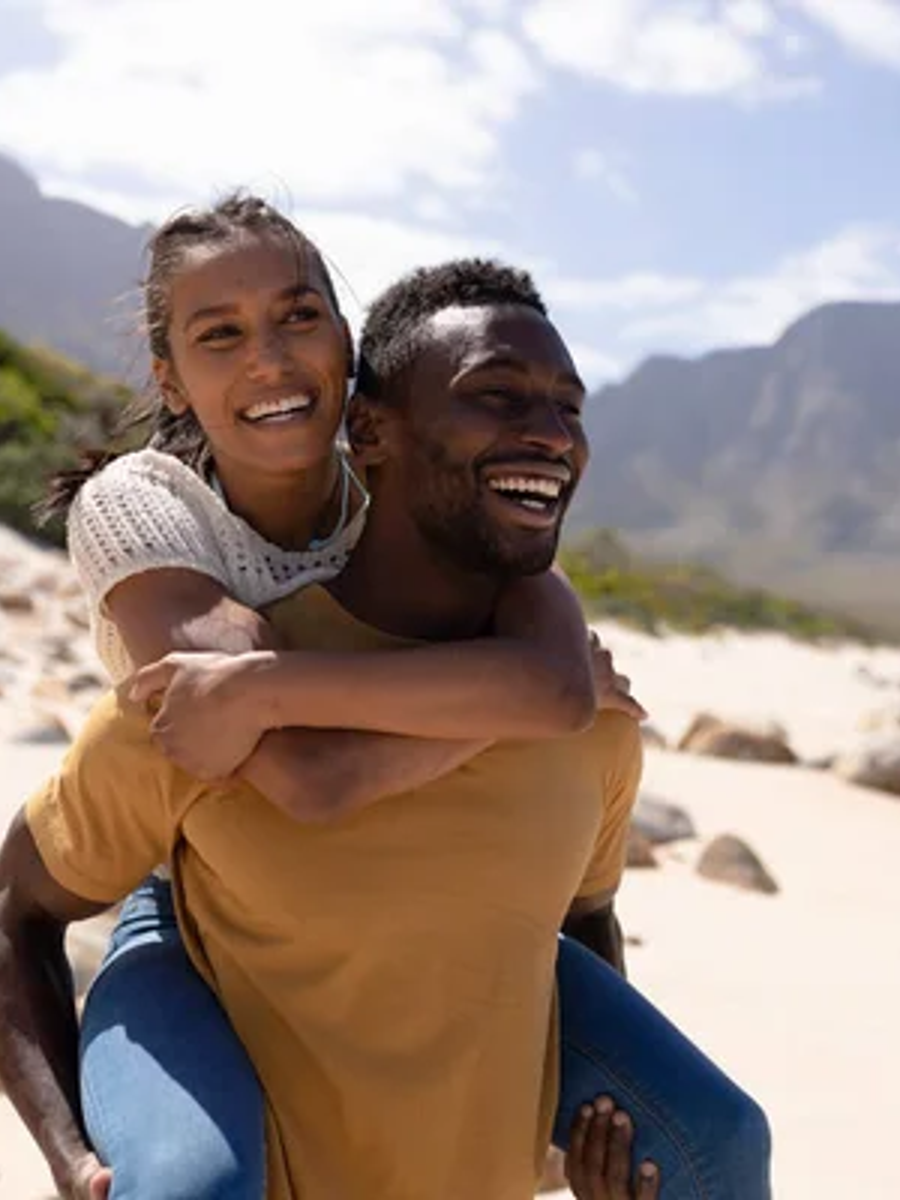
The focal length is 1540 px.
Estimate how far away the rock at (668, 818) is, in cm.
773.4
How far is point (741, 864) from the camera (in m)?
6.973
